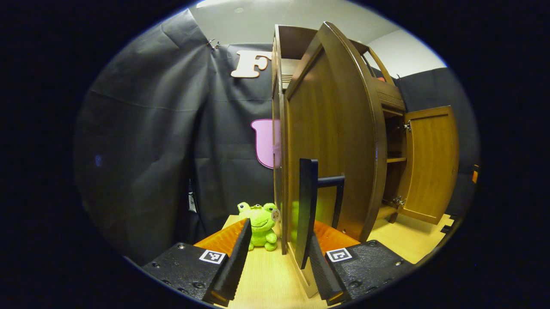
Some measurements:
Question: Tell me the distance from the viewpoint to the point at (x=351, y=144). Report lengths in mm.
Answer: approximately 124 mm

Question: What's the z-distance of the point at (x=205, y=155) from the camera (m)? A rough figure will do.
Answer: approximately 0.62 m

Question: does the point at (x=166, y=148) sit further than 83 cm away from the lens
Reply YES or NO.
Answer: NO

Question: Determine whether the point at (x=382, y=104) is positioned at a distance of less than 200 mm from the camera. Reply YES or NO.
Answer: NO

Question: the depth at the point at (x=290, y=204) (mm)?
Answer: approximately 338 mm

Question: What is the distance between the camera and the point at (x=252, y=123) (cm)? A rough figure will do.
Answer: approximately 71 cm

